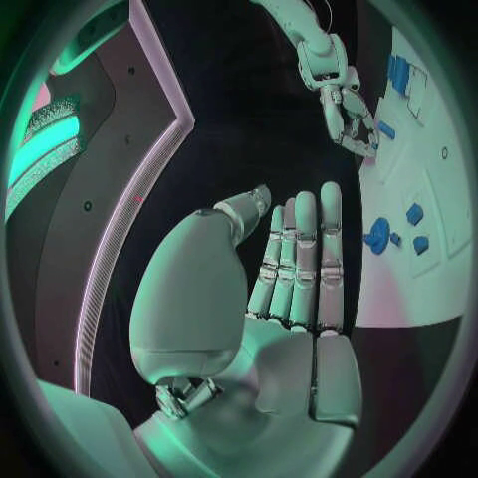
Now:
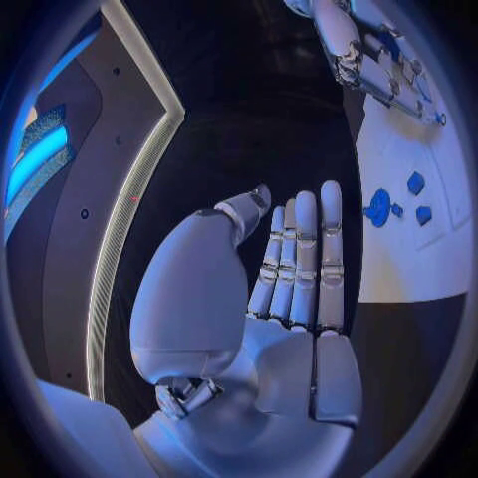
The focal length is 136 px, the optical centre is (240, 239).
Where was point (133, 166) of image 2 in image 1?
[140, 167]
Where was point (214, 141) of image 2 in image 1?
[221, 154]
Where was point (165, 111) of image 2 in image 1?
[176, 117]
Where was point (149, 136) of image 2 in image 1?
[159, 140]
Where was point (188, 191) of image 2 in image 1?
[192, 200]
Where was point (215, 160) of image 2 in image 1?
[221, 173]
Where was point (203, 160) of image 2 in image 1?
[209, 171]
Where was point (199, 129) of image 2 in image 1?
[208, 140]
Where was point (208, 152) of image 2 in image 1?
[215, 164]
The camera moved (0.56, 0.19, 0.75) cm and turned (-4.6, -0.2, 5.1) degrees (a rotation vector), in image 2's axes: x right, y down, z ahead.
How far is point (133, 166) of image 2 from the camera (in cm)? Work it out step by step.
Match in image 1: (140, 167)
Lens distortion: too large to triangulate
Estimated depth ≈ 116.8 cm
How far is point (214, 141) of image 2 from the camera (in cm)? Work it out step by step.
Match in image 1: (221, 154)
Lens distortion: too large to triangulate
Estimated depth ≈ 99.1 cm
